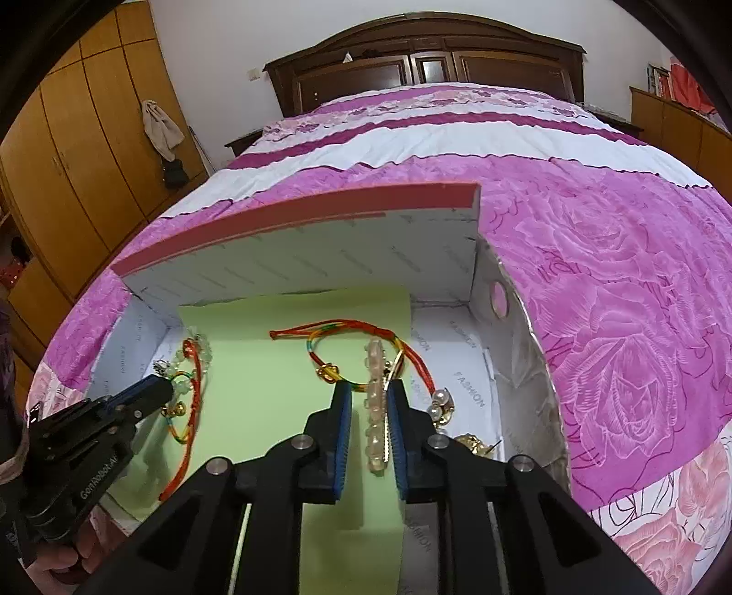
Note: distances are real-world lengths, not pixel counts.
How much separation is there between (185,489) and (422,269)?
0.457 ft

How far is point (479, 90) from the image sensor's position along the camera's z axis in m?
0.864

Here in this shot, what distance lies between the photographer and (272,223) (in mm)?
128

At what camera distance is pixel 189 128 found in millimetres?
1544

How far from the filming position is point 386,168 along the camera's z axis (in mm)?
339

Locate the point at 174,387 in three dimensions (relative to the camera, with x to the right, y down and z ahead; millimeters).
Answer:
(-142, 51, 167)

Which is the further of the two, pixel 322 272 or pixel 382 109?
pixel 382 109

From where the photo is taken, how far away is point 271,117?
5.030 feet

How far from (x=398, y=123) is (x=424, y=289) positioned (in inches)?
25.83

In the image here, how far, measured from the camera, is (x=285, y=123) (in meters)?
1.046

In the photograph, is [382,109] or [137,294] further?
[382,109]

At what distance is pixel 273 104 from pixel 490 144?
1.824 metres

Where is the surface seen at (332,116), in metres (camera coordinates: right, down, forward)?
(-0.150, -0.871, 0.983)

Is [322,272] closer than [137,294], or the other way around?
[322,272]

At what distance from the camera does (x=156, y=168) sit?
1.370 meters

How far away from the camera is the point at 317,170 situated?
374 millimetres

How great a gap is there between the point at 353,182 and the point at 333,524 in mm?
347

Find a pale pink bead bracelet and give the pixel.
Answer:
[374,411]
